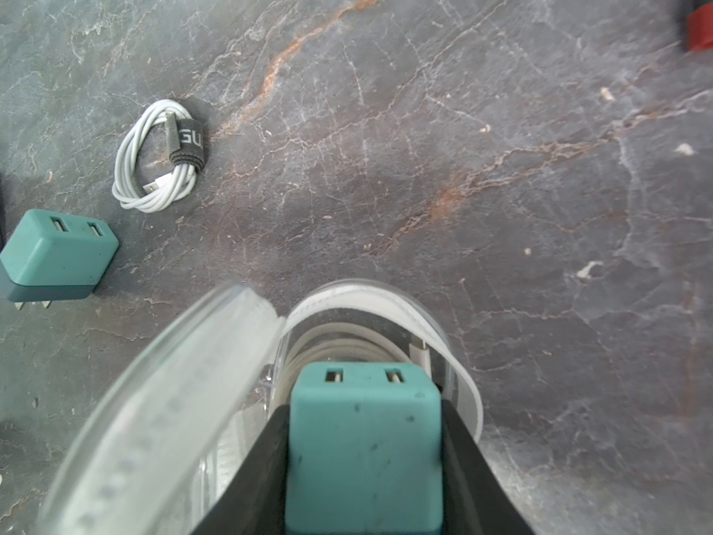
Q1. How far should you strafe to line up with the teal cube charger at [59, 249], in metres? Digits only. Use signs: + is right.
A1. -0.168

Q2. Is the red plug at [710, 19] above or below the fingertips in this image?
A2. above

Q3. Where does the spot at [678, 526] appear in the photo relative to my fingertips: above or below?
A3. below

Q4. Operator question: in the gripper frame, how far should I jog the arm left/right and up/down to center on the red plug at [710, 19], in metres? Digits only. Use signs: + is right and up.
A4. [+0.110, +0.109]

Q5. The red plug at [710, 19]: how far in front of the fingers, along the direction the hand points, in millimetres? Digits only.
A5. 53

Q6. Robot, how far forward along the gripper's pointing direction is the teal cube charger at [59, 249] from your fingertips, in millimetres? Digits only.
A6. 88

